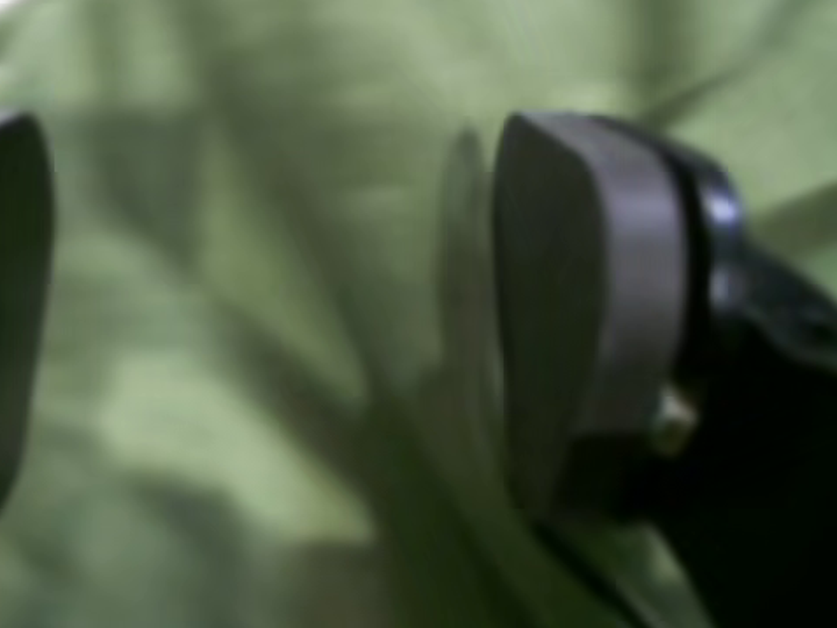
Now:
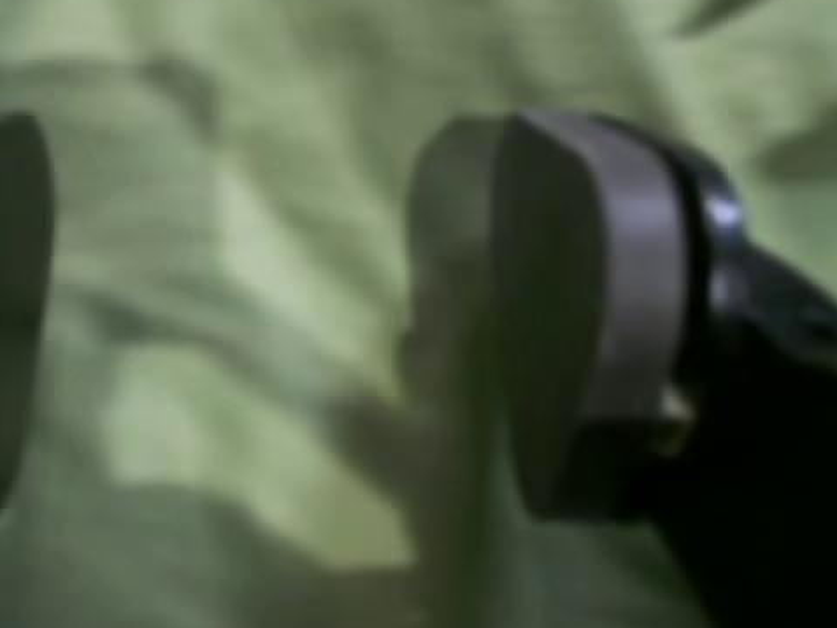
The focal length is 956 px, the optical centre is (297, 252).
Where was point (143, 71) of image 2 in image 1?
[120, 220]
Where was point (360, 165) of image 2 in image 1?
[323, 295]
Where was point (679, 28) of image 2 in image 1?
hidden
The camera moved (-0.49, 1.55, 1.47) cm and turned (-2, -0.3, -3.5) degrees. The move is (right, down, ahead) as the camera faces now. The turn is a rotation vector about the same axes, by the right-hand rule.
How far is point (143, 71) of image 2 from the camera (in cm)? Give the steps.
Match in image 1: (120, 220)
Lens distortion: small
With the camera's turn undone = (120, 220) rotated by (2, 0.3, 3.5) degrees = (128, 176)
Shift in y = 176 - 71 = 105 px
Pixels from centre = 176 - 252 = -76 px
Depth = (focal length * move down - pixels from centre * move ahead) / shift = (956 * 1.55 - (-76) * 1.47) / 105 = (1481.8 - (-111.72)) / 105 = 1593.52 / 105 = 15.2 cm
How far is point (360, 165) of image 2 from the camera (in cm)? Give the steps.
Match in image 1: (323, 295)
Lens distortion: small
With the camera's turn undone = (323, 295) rotated by (2, 0.3, 3.5) degrees = (326, 263)
Shift in y = 263 - 165 = 98 px
Pixels from centre = 263 - 252 = 11 px
Depth = (focal length * move down - pixels from centre * move ahead) / shift = (956 * 1.55 - 11 * 1.47) / 98 = (1481.8 - 16.17) / 98 = 1465.63 / 98 = 15.0 cm
